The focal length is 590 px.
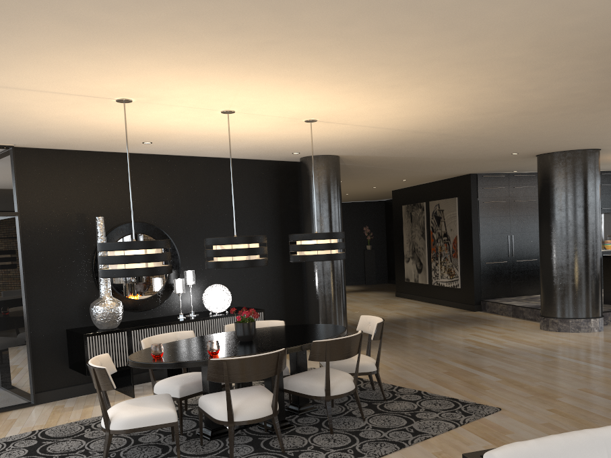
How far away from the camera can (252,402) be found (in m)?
4.41

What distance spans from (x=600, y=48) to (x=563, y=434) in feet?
8.55

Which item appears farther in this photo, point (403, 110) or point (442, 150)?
point (442, 150)

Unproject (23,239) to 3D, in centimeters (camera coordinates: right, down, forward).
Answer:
(-297, 12, 633)

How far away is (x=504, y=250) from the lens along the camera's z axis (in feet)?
39.0

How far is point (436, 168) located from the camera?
10.6 meters

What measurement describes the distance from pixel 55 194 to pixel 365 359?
378cm

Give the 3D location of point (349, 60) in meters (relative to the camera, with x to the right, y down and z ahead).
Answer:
(0.28, -1.05, 3.85)

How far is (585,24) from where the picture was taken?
3367 mm

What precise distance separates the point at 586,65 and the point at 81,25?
3.28 m

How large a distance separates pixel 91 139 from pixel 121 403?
9.42 feet

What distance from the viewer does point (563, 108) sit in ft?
18.6

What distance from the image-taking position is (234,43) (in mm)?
3417

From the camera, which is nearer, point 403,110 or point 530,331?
point 403,110

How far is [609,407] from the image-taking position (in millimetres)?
5102

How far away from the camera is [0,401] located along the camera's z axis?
20.0 feet

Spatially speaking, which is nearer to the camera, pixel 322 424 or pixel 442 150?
pixel 322 424

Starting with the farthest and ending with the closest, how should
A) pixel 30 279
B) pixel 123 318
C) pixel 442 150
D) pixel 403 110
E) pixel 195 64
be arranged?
pixel 442 150 → pixel 123 318 → pixel 30 279 → pixel 403 110 → pixel 195 64

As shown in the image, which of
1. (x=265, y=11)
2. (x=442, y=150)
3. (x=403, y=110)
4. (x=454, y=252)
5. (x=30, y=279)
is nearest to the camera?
(x=265, y=11)

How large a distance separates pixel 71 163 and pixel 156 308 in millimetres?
1921

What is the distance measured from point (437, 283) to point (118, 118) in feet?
30.5

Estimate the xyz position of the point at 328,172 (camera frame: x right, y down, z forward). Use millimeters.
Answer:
(311, -751, 8107)

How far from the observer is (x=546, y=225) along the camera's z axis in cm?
911
